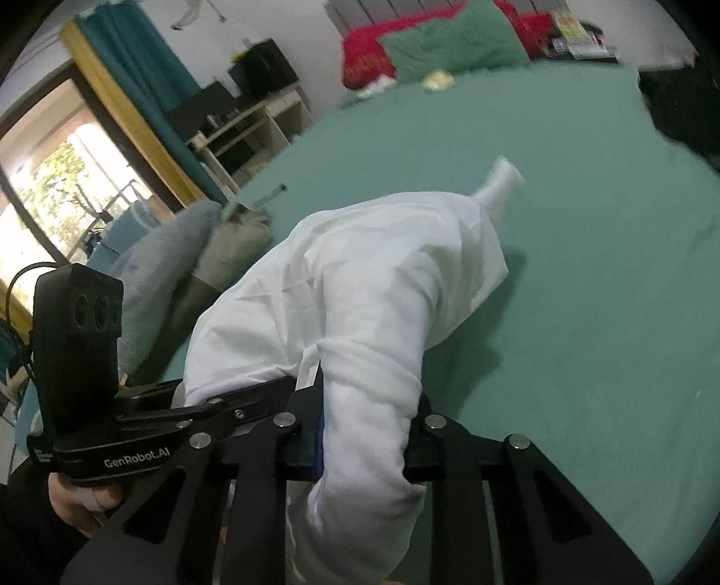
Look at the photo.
Camera distance of the spot at pixel (335, 74)?
A: 149.8 cm B: 228.9 cm
Answer: A
More than 9 cm between the camera and the spot at pixel (425, 364)?
A: Yes B: No
Answer: A
Distance of the spot at pixel (566, 339) from the lens?
A: 14.7 cm B: 20.7 cm
Answer: A
The spot at pixel (432, 175) or the spot at pixel (536, 381), farther from camera?
A: the spot at pixel (432, 175) B: the spot at pixel (536, 381)
Answer: A
